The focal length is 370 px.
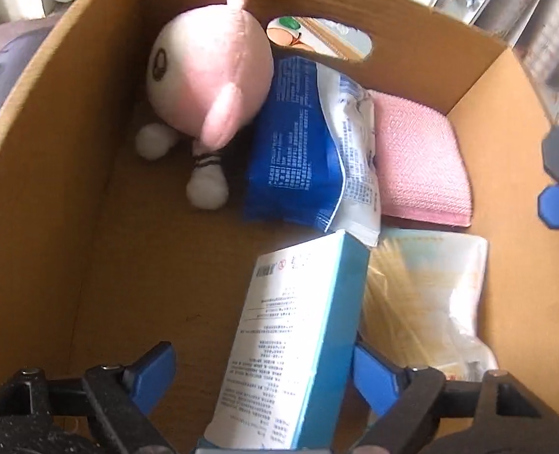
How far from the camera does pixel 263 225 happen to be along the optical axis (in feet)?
0.705

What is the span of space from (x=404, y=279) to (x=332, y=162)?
0.079m

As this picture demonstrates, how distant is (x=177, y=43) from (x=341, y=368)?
0.574ft

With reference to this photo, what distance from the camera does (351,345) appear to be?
0.134 m

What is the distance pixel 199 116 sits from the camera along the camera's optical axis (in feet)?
0.596

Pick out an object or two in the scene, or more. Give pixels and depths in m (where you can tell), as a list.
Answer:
- folded pink cloth (421, 158): 0.242 m
- light-blue carton pack (294, 345)
- clear packet (421, 282)
- open cardboard box (13, 202)
- pink plush toy (210, 71): 0.173 m

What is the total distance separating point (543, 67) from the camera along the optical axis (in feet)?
4.504

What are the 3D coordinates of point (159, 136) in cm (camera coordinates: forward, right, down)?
(20.0, -6.8, -5.3)

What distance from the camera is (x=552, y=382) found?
14.6 cm

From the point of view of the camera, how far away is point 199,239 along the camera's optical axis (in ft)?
0.676

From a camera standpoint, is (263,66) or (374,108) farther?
(374,108)

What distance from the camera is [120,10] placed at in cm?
17.8

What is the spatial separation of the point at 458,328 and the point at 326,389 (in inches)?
4.32

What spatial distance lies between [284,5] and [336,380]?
9.15 inches

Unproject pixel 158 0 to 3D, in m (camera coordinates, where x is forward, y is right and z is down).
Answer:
(0.209, -0.080, -0.159)

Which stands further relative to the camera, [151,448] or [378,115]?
[378,115]

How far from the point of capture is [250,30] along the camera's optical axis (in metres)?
0.182
